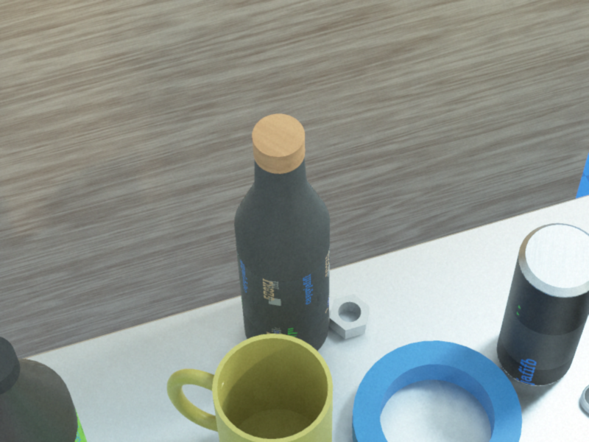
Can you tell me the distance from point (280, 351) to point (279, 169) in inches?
5.40

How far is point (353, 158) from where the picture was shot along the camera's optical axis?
1326 millimetres

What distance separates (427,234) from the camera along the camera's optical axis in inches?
58.82

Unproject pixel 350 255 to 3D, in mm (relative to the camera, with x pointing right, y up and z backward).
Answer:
(59, -36, -1478)

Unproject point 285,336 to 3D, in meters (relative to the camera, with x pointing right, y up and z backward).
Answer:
(-0.006, -0.071, -0.864)

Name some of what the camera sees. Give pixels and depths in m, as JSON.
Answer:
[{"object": "can", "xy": [545, 305], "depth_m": 0.864}, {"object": "mug", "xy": [263, 393], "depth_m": 0.928}]

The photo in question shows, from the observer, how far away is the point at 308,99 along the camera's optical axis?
1225mm

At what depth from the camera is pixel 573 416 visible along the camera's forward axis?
3.117 feet

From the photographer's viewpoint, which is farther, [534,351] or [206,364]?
[206,364]

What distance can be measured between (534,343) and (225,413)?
0.206 m

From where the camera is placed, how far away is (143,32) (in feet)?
3.558

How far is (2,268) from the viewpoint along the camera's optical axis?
1.291 meters

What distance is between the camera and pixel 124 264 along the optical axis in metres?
1.353

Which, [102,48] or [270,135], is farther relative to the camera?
[102,48]

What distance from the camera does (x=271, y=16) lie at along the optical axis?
3.663 feet

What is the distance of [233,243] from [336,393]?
17.41 inches

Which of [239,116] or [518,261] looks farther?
[239,116]

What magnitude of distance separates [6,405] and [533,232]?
341mm
